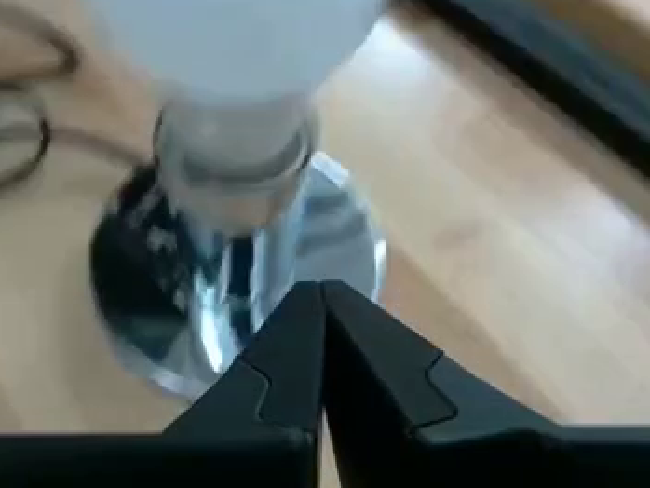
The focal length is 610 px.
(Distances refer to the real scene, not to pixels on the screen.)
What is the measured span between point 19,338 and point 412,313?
133 mm

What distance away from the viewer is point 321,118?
259mm

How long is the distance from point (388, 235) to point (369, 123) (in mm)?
56

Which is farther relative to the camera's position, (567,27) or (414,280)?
(567,27)

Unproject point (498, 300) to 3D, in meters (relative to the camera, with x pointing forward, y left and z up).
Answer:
(0.222, -0.061, -0.020)

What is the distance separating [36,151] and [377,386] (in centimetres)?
21.1

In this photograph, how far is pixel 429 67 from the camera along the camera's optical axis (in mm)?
281

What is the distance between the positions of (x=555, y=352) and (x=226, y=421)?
17.7 cm

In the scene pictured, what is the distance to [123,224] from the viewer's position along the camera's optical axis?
204 mm

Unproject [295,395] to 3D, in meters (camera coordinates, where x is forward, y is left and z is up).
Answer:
(0.067, 0.003, -0.016)

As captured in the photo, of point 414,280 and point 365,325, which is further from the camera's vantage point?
point 414,280

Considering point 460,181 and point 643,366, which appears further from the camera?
point 460,181

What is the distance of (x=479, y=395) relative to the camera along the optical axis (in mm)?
69

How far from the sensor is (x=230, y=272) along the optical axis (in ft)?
0.61

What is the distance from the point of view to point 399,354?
7.8cm

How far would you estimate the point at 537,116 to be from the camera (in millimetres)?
271

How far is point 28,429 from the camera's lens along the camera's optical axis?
7.19 inches

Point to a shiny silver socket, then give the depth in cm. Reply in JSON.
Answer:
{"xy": [226, 291], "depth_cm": 19.0}
